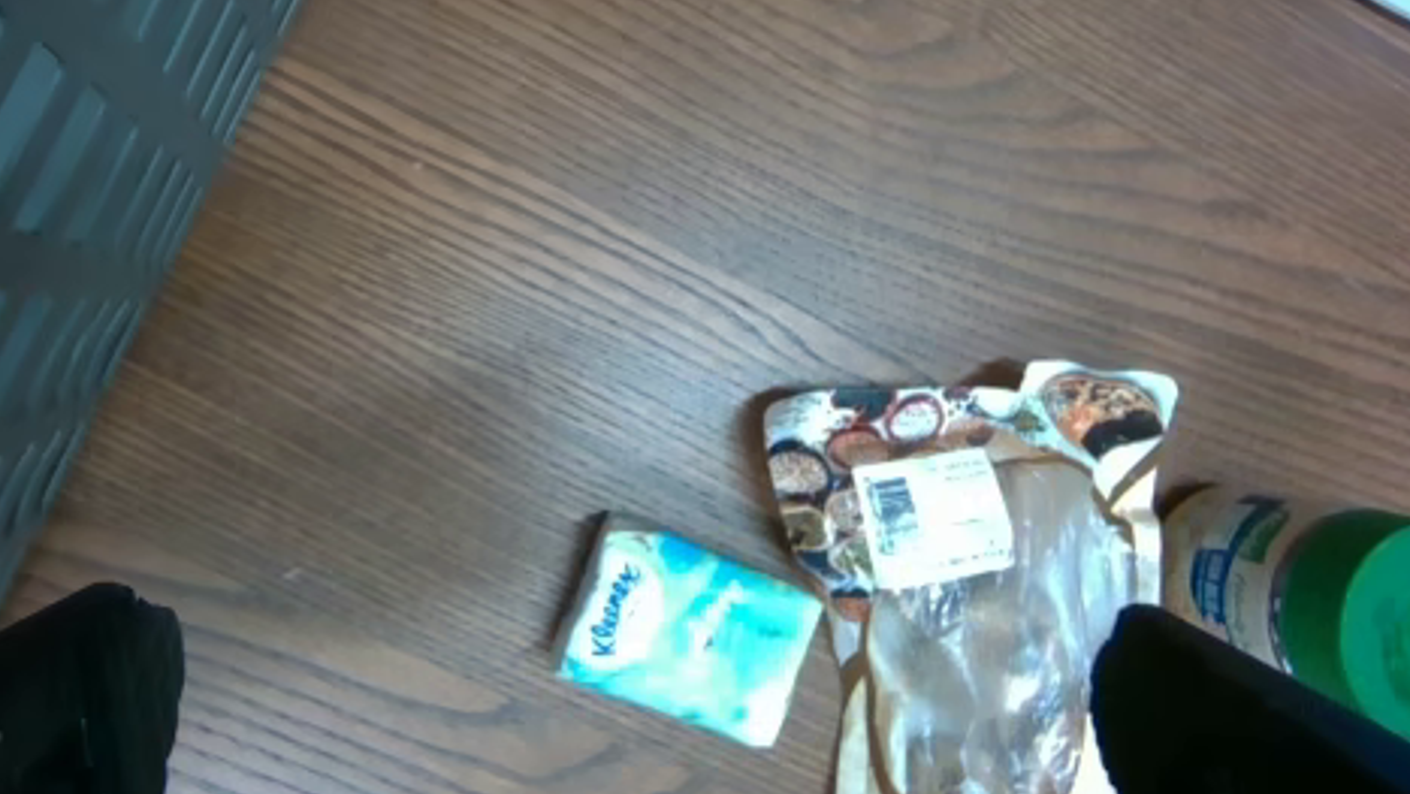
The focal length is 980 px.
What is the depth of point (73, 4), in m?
0.151
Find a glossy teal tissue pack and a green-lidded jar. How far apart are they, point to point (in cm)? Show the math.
Glossy teal tissue pack: pixel (686, 638), depth ≈ 30.9 cm
Green-lidded jar: pixel (1363, 596), depth ≈ 28.8 cm
Offset across the image ≈ 20.1 cm
Depth offset = 30.9 - 28.8 = 2.1 cm
Straight-line distance = √(offset across the image² + depth offset²) = √(20.1² + 2.1²) = 20.2 cm
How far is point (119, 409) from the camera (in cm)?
31.2
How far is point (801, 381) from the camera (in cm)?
35.2
